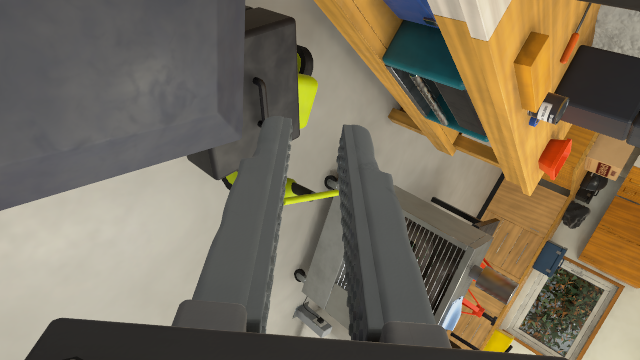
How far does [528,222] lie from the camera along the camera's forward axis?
5279mm

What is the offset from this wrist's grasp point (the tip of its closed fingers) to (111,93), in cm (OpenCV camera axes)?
(-21.6, -7.4, 25.8)

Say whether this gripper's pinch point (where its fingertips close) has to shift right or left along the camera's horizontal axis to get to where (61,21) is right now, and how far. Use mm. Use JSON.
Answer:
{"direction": "left", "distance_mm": 230}

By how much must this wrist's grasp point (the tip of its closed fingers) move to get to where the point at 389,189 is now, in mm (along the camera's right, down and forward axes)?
(23, 20, -44)

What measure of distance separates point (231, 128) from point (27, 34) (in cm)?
28.0

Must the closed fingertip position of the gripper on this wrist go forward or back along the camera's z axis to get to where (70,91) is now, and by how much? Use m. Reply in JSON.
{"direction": "forward", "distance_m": 0.229}

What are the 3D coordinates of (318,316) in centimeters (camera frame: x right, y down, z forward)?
(-1.0, 95.5, 284.6)

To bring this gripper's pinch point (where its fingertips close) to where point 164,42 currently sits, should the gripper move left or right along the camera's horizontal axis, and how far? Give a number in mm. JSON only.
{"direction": "left", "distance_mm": 168}

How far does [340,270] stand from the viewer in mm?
2387

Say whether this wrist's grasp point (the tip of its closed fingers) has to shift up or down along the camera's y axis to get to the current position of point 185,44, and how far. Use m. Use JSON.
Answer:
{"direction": "up", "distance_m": 0.137}

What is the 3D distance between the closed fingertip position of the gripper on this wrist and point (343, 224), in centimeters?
5.3

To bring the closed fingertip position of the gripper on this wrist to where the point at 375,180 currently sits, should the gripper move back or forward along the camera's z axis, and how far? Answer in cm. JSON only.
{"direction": "back", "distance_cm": 4.1}

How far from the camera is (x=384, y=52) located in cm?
144.2

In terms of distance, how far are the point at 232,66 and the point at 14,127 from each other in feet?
0.86

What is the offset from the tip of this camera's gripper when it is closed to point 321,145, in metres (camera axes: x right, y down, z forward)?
(0.010, -0.172, 2.055)

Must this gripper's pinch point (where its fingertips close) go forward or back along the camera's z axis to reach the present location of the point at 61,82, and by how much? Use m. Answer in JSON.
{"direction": "forward", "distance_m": 0.219}

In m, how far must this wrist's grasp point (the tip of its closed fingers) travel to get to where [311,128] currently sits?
1.94

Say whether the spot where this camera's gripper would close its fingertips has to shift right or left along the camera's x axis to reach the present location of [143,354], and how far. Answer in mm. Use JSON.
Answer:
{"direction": "left", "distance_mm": 23}

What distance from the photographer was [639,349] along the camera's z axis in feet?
16.05

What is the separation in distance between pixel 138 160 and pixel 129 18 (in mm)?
180
